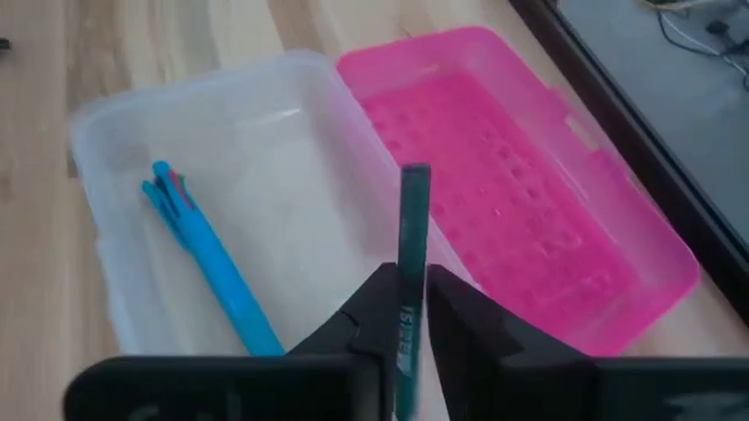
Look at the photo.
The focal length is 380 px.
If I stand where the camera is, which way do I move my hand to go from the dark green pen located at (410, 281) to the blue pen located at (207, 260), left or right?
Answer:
Left.
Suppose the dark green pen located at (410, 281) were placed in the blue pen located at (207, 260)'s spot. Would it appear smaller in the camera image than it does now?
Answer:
Yes.
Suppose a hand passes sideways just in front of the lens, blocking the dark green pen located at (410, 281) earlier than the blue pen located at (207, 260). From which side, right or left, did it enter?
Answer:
Right.
